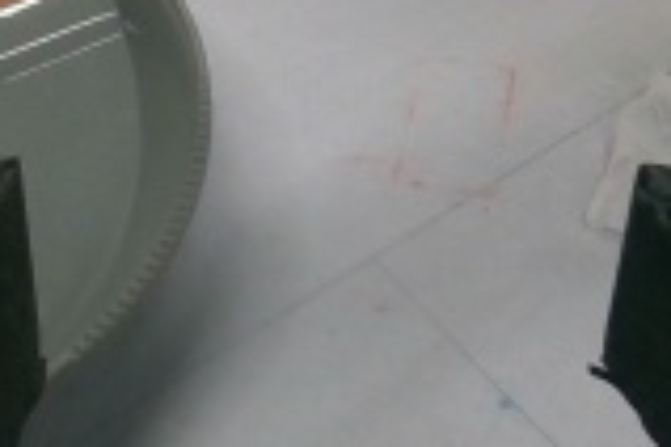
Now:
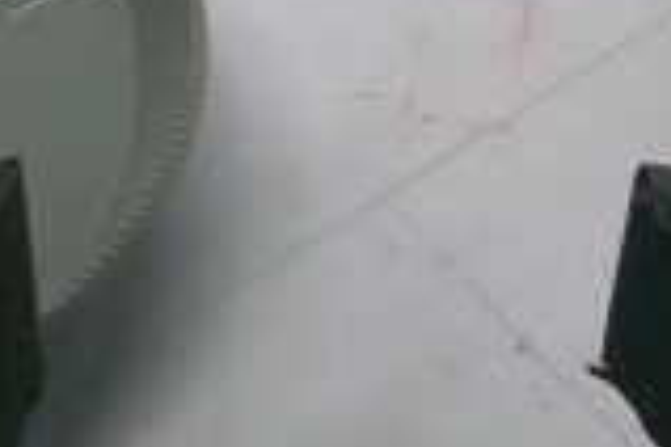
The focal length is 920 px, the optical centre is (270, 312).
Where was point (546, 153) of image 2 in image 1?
[528, 218]
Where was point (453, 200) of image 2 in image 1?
[441, 261]
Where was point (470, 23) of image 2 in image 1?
[456, 92]
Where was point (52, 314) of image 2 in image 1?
[64, 369]
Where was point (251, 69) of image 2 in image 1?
[248, 133]
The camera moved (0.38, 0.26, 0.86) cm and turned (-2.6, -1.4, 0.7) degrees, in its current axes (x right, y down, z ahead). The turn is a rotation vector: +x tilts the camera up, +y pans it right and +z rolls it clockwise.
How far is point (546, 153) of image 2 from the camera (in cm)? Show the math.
Match in image 1: (528, 218)
Lens distortion: small
With the camera's turn undone = (528, 218) rotated by (2.6, 1.4, -0.7) degrees = (553, 171)
Parallax in y = 171 − 153 = 18 px
Pixels from centre = 171 − 312 = -141 px
Depth = (focal length × move down − pixels from centre × move ahead) / parallax = (920 × 0.26 − (-141) × 0.86) / 18 = (239.2 − (-121.26)) / 18 = 360.46 / 18 = 20.0 cm
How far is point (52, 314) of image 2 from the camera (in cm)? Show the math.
Match in image 1: (64, 369)
Lens distortion: small
With the camera's turn undone = (64, 369) rotated by (2.6, 1.4, -0.7) degrees = (88, 329)
Parallax in x = 88 − 52 = 36 px
Pixels from centre = 88 − 270 = -182 px
Depth = (focal length × move right − pixels from centre × move ahead) / parallax = (920 × 0.38 − (-182) × 0.86) / 36 = (349.6 − (-156.52)) / 36 = 506.12 / 36 = 14.1 cm
